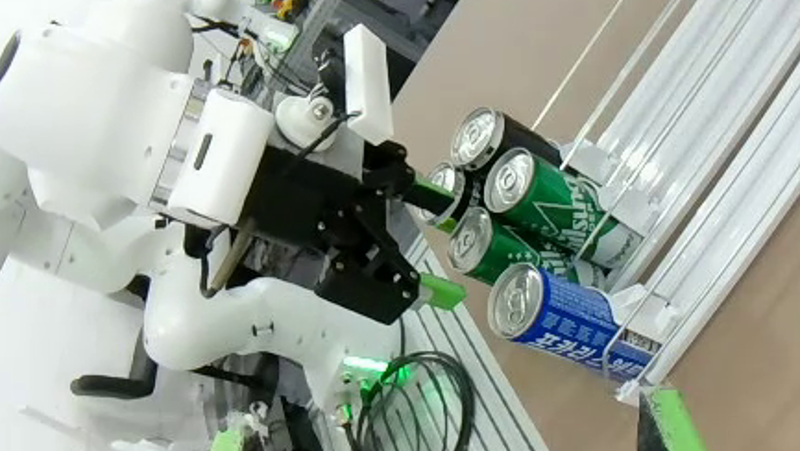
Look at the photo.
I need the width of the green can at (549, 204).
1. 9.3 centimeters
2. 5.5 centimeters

2.

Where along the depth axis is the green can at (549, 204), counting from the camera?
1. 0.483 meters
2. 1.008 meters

1.

